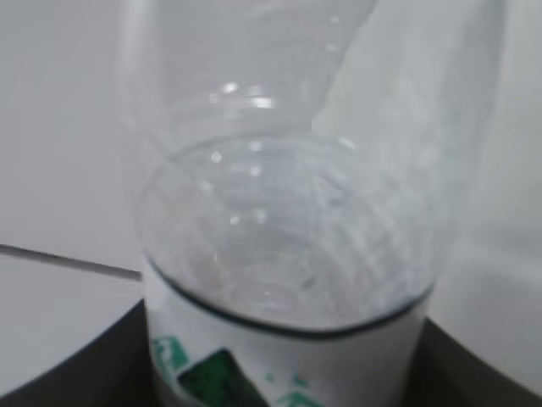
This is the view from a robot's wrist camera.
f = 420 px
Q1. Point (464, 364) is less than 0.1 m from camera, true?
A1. Yes

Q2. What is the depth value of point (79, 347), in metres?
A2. Roughly 0.339 m.

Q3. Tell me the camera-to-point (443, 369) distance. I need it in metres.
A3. I'd say 0.078 m.

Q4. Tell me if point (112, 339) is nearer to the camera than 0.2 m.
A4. Yes

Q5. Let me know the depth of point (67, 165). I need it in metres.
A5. Somewhere near 0.315 m.

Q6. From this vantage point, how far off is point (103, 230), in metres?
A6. The camera is 0.331 m from point (103, 230).

